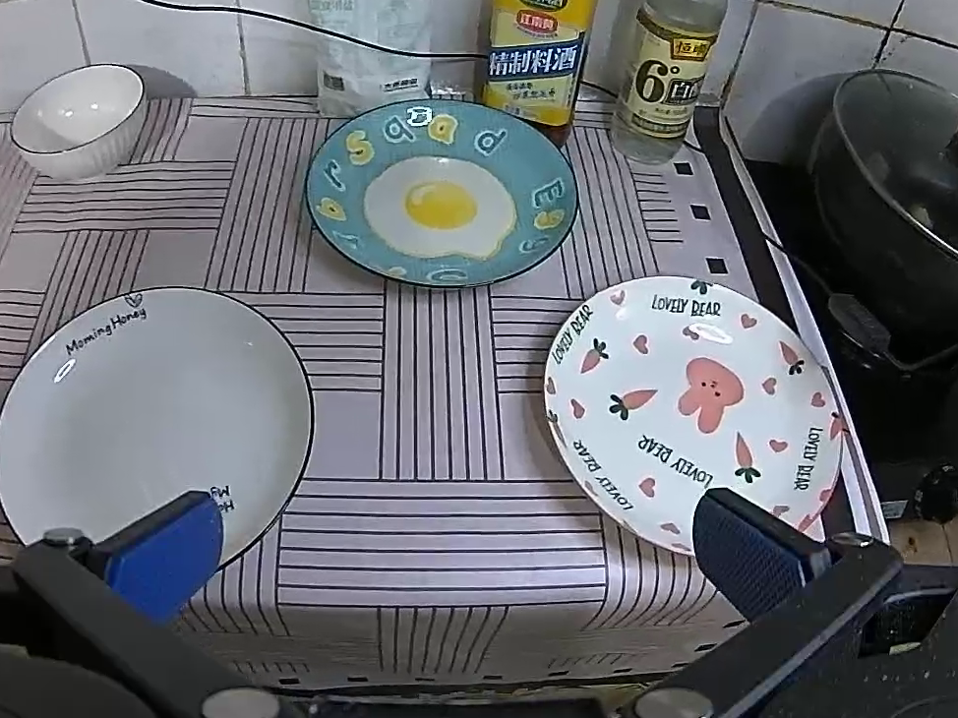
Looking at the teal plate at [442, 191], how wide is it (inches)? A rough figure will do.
Best guess: 8 inches.

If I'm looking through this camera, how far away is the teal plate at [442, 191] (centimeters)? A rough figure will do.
Maybe 55 centimeters.

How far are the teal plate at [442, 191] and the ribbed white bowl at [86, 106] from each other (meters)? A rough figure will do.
Somewhere around 0.32 meters.

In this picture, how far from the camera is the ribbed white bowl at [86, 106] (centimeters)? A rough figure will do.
55 centimeters, roughly.

